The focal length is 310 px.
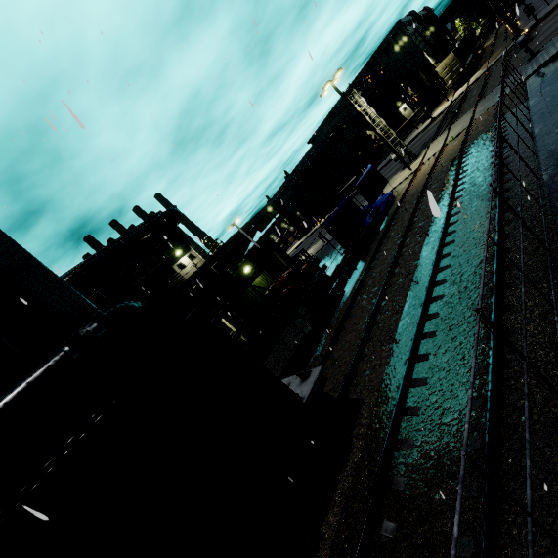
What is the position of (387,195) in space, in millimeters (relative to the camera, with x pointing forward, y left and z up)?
(26734, -9347, 7022)

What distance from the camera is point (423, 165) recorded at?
80.9 ft

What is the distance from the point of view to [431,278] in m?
9.87

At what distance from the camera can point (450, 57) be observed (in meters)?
41.5

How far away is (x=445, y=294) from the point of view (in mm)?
8941

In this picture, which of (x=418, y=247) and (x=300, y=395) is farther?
(x=418, y=247)

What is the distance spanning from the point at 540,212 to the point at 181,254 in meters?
28.7

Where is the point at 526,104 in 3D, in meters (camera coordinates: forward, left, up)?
(16.07, -12.75, 8.95)

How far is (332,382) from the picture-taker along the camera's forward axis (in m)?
10.4

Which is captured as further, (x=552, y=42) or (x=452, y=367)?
(x=552, y=42)

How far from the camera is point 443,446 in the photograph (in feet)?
17.8

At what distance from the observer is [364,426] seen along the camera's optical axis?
7.63 meters

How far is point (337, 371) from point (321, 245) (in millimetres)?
27121

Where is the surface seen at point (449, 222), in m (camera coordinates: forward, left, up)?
(12.36, -6.81, 2.23)

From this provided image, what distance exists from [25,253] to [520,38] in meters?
31.5

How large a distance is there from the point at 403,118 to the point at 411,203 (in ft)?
163

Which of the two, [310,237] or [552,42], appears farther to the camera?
[310,237]

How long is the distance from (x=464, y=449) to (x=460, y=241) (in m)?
9.29

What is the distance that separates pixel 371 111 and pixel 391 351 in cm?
2572

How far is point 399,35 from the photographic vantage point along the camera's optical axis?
64891 mm

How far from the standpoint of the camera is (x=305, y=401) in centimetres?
754

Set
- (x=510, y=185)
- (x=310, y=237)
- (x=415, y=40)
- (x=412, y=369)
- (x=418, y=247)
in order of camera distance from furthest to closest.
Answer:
1. (x=415, y=40)
2. (x=310, y=237)
3. (x=418, y=247)
4. (x=510, y=185)
5. (x=412, y=369)

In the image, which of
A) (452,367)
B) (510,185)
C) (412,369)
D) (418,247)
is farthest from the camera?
(418,247)
